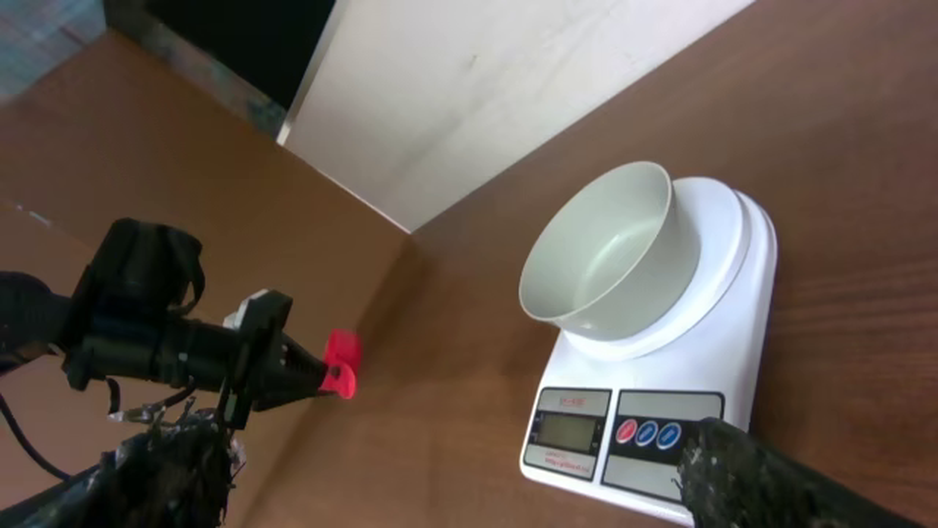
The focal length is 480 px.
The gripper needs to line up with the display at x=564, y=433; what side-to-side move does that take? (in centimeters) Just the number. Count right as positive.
+6.4
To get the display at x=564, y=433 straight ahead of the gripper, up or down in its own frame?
down
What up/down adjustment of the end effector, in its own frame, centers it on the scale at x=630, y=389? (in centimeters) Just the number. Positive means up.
-11.4
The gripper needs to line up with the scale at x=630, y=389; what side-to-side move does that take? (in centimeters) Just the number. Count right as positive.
+9.7
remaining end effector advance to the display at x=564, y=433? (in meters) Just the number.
0.164
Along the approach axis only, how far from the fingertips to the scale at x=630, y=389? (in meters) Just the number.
0.155
